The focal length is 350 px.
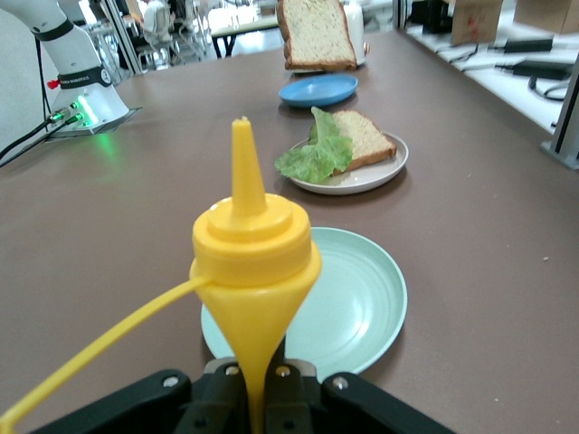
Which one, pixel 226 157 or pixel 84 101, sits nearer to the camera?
pixel 226 157

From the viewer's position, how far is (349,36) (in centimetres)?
100.6

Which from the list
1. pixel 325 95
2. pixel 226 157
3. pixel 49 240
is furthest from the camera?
pixel 325 95

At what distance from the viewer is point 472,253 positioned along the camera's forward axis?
1.247 feet

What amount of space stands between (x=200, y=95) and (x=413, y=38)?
31.86 inches

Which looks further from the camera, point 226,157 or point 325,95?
point 325,95

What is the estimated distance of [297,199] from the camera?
523 millimetres

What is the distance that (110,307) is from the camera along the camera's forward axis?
40.1cm

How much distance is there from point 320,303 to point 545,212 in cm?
29.7

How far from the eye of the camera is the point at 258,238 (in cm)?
10.2

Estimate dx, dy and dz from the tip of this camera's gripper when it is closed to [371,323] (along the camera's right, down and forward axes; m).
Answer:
(0.083, 0.036, 0.156)

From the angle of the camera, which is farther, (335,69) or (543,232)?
(335,69)

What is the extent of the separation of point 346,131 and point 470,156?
0.660ft

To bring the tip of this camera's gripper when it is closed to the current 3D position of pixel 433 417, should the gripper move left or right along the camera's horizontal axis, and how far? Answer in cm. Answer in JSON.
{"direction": "right", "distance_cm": 11.5}

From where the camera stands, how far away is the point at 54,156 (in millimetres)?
856

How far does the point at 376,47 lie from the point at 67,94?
1.005 m

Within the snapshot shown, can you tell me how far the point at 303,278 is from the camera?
10.7cm

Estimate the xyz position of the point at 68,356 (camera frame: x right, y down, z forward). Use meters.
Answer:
(-0.229, 0.141, 0.354)

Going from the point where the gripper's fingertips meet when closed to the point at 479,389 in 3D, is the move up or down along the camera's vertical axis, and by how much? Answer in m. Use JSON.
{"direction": "down", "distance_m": 0.071}

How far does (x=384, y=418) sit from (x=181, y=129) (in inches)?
34.18

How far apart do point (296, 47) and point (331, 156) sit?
61.9 centimetres

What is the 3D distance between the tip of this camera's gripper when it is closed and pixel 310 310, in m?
0.186

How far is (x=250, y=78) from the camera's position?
3.877 feet

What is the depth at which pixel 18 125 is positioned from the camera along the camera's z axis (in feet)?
3.487

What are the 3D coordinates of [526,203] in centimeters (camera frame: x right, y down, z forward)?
(29.3, -1.8, 43.3)

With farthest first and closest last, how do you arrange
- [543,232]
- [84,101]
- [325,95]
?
[84,101] → [325,95] → [543,232]

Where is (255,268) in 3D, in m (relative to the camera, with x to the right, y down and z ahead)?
(-0.010, 0.014, 0.101)
